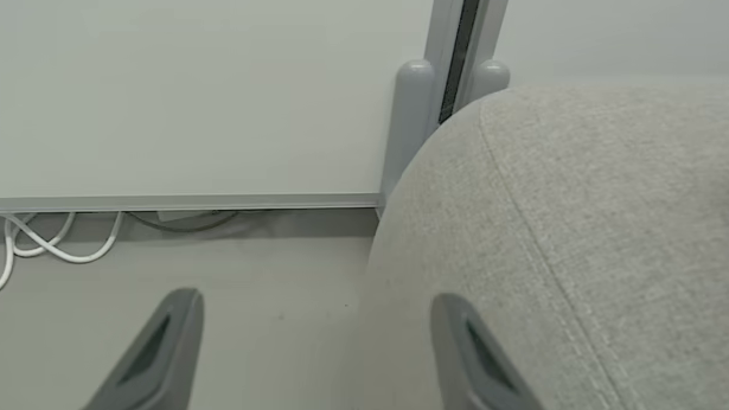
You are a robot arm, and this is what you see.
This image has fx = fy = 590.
(1) What's farther from the viewpoint: the spot at pixel [108, 10] or the spot at pixel [151, 388]? Reply in plain English.
Solution: Probably the spot at pixel [108, 10].
(2) Estimate the camera's range to the spot at pixel [39, 343]. I need it in metres. Reply in plain English.
Solution: Estimated at 0.557 m.
(3) What's the camera's distance to the spot at pixel [286, 160] in metres? Reply in plain English.
Solution: Approximately 0.654 m.
(4) quick q: the spot at pixel [536, 151] farther from cam than the spot at pixel [87, 244]? Write 1 for yes and 0 for no.
Solution: 0
(5) need distance the spot at pixel [286, 160] to the spot at pixel [536, 151]
I need it in metres. Reply in plain English.
Solution: Around 0.421 m, point to point.
(6) So how far away from us is the spot at pixel [263, 275] in this picture in metres? Reply in plain English.
Solution: Somewhere near 0.676 m.
(7) Say how far the spot at pixel [87, 244] is from the spot at pixel [39, 343]. I need it in metres. Reply in plain English.
Solution: It's about 0.158 m.
(8) What is the distance between the spot at pixel [263, 275] and the spot at pixel [151, 388], measured point to point in metres? Reply in plain English.
Solution: Roughly 0.609 m in a straight line.
